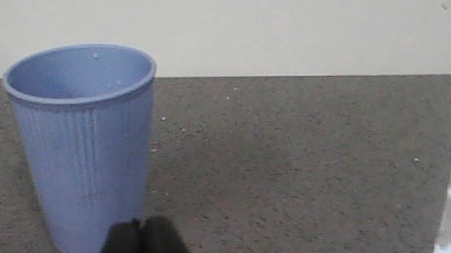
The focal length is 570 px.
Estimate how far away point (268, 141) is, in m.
0.444
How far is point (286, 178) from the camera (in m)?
0.397
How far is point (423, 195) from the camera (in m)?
0.371
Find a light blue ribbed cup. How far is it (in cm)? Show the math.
Pixel: (102, 142)
Edges: (29, 166), (149, 130)
Span in pixels = √((149 - 29)² + (166 - 130)²) = 125 px
Physical span ≈ 6.6 cm
Depth = focal length · physical span / span in pixels = 570 · 6.6 / 125 = 30.1 cm
